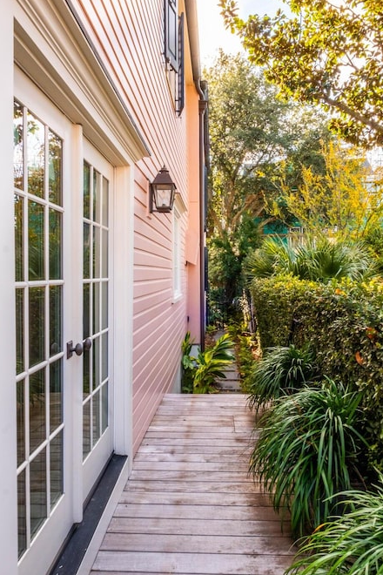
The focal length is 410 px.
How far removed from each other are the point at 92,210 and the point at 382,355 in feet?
5.88

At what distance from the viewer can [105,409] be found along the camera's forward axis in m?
2.75

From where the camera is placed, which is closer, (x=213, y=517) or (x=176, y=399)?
(x=213, y=517)

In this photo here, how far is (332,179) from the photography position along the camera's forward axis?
8.89m

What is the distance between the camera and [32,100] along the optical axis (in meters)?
1.58

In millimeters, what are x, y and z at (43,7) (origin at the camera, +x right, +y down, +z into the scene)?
(-501, -952, 1368)

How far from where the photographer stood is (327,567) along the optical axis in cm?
161

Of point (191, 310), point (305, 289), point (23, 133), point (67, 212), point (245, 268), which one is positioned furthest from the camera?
point (245, 268)

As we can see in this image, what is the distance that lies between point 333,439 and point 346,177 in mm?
7167

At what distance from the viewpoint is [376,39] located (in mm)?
4681

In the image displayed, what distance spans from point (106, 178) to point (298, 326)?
2355mm

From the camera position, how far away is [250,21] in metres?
5.23

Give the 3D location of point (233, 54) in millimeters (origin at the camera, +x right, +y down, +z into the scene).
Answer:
(1607, -8824, 15051)

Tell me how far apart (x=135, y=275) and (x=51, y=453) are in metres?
1.58

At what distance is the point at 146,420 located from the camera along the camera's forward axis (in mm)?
3660

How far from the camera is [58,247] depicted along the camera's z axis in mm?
1876

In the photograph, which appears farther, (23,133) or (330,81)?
(330,81)

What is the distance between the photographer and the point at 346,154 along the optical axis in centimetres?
889

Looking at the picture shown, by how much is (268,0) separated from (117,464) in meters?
5.53

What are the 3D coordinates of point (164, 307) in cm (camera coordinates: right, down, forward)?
(-33, 25, 507)

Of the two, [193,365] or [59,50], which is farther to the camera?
[193,365]

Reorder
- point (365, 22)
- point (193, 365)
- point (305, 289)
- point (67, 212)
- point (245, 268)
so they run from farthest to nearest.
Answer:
point (245, 268)
point (193, 365)
point (365, 22)
point (305, 289)
point (67, 212)

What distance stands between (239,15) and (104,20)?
3.73 m
